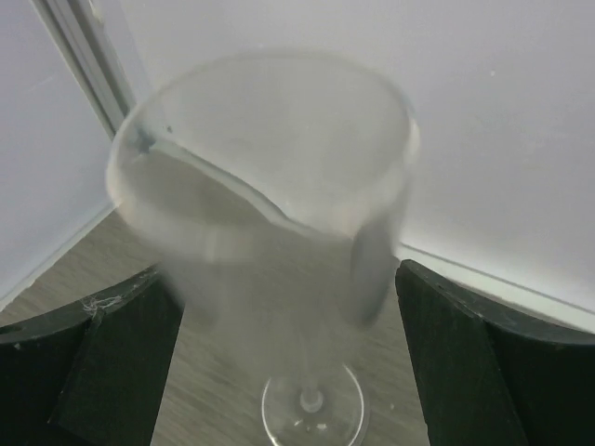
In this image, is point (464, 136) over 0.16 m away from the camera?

yep

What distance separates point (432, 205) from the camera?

approximately 0.271 m

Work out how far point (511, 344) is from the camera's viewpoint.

approximately 0.071 m

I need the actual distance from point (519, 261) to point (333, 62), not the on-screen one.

approximately 0.194 m

